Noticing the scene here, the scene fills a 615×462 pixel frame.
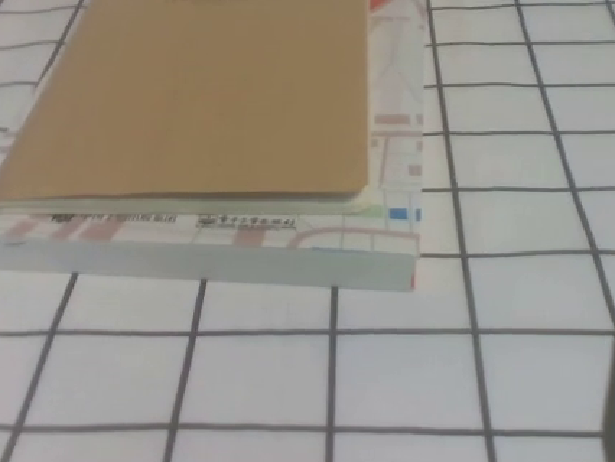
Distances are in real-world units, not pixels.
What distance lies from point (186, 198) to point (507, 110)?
0.525 ft

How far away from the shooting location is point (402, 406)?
0.892ft

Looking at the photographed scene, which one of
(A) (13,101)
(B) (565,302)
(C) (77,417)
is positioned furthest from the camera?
(A) (13,101)

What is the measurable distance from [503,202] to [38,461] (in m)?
0.194

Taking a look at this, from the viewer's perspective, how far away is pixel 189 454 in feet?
0.862

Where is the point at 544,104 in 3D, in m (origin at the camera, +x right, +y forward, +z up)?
(0.109, 0.396, 0.058)

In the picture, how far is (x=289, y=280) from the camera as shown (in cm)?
31.5

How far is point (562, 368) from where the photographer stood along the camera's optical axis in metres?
0.280

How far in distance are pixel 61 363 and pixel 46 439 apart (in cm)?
3.0

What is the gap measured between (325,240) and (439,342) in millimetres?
54

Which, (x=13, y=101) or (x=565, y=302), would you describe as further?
(x=13, y=101)

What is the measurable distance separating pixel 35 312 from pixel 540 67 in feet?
0.852

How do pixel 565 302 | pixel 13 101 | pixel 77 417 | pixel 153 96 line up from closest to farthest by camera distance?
1. pixel 77 417
2. pixel 565 302
3. pixel 153 96
4. pixel 13 101

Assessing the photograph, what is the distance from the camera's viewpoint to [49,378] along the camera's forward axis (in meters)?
0.288

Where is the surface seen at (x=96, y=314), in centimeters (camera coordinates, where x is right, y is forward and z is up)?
(-7.4, 30.9, -2.9)

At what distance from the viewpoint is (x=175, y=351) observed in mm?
294

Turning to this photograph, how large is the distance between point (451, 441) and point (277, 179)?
115 mm

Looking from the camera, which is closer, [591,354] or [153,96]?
[591,354]

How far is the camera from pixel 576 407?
26.8cm

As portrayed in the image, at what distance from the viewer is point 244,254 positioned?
12.20 inches

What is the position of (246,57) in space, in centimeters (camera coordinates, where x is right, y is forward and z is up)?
(-2.7, 38.7, 7.7)

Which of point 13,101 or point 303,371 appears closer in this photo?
point 303,371

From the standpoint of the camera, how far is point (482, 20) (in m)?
0.459
